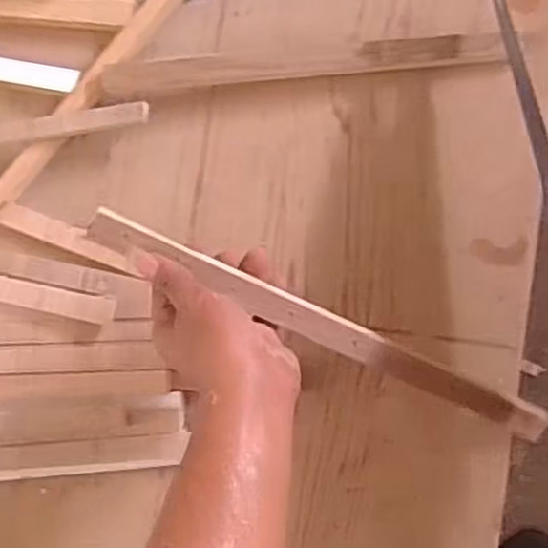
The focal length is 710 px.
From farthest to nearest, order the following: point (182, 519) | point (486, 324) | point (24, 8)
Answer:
point (24, 8)
point (486, 324)
point (182, 519)

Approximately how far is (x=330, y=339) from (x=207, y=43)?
0.951 ft

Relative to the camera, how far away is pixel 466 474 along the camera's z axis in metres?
0.56

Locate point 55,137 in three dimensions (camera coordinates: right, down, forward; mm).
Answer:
(-183, -114, 621)

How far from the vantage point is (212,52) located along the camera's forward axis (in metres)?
0.63

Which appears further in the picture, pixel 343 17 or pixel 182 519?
pixel 343 17

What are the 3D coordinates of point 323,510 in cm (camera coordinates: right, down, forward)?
(4.2, 19.9, 58.1)

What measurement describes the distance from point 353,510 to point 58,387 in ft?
0.88

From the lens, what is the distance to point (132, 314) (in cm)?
59.5

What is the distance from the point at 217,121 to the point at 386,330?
23.2 centimetres

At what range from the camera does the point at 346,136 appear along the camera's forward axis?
0.61m

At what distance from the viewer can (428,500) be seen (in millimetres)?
566

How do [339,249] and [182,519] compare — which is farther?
[339,249]

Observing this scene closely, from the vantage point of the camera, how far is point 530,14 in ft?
1.96

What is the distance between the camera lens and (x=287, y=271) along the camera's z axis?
60.7cm

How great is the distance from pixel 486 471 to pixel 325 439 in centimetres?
13.4

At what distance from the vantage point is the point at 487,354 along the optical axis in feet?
1.89

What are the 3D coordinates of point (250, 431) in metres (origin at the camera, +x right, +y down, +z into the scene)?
(-0.013, 0.093, 0.413)

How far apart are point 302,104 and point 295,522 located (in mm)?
356

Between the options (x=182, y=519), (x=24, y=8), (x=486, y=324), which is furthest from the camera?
(x=24, y=8)

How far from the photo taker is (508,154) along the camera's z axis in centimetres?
58.7

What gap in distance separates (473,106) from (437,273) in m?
0.14

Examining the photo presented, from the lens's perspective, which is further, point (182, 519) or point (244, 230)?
point (244, 230)
